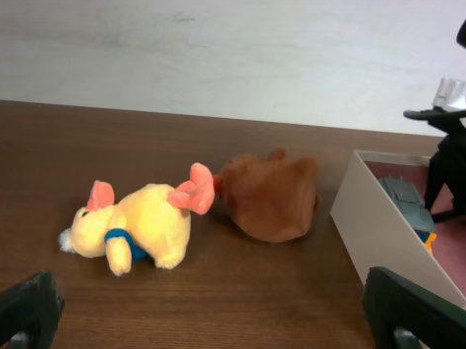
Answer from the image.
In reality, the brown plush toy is 9.7 cm wide.
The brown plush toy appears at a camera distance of 32.8 cm.
